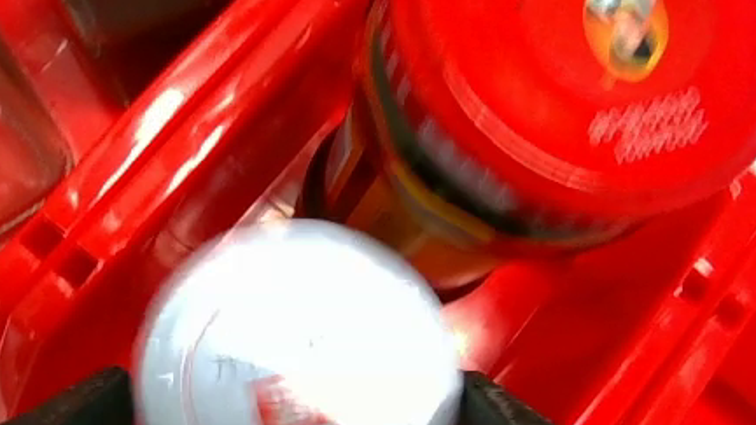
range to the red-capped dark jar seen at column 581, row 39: 0.099m
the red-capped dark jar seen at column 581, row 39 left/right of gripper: Right
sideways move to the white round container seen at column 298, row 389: Right by 0.003m
